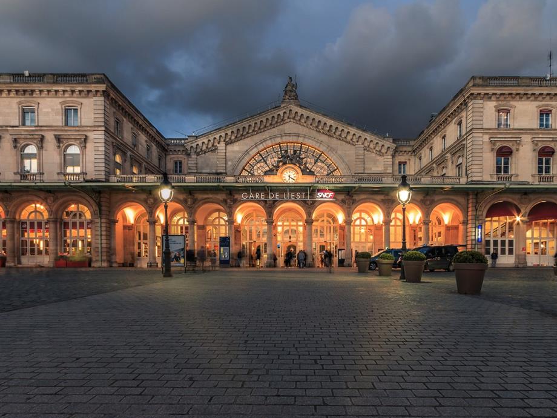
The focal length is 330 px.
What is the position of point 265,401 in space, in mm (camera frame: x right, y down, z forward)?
(-134, 1999, 3446)

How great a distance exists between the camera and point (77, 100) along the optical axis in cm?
2786

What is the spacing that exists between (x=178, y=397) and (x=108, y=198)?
2801 centimetres

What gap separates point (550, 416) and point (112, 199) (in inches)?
1194

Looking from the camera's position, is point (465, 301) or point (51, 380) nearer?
point (51, 380)

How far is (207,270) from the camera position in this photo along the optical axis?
23.4 m

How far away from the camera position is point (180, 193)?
28504 millimetres

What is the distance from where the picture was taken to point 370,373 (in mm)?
4182

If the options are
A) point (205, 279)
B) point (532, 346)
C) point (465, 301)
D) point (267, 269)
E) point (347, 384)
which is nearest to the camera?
point (347, 384)

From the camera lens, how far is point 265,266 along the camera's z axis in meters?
28.1

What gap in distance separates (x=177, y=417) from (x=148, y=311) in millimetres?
5293

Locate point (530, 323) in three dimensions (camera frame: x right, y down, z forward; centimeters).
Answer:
(512, 233, 665)

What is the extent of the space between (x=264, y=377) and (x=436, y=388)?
199 cm

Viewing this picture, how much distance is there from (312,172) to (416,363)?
1219 inches

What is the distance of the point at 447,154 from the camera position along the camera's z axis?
3261cm

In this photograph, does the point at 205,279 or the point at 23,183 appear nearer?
the point at 205,279

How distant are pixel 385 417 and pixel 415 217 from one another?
99.0 feet

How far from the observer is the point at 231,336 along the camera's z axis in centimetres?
583

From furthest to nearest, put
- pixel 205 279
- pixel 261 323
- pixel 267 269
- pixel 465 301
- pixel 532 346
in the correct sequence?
pixel 267 269 > pixel 205 279 > pixel 465 301 > pixel 261 323 > pixel 532 346

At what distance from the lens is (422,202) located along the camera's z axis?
2838 centimetres

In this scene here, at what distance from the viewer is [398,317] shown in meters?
7.29

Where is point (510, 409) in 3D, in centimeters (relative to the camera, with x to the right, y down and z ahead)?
(230, 199, 324)
